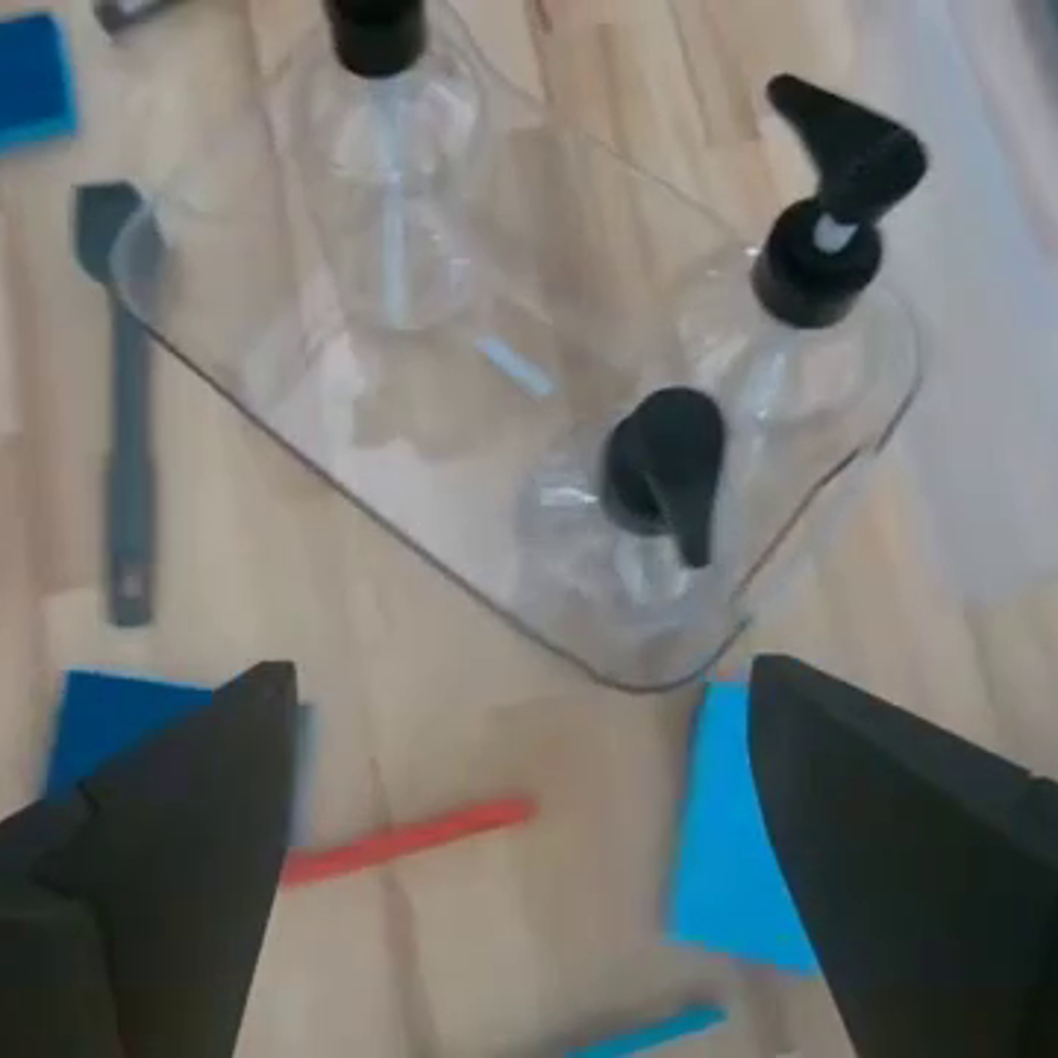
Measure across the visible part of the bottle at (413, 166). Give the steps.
Real size ~ 6.2 cm
Endpoints: (301, 166), (474, 166)
Size in the image = 474 - 301 = 173 px
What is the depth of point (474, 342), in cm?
43.8
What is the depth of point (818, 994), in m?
0.371
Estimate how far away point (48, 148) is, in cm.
47.3
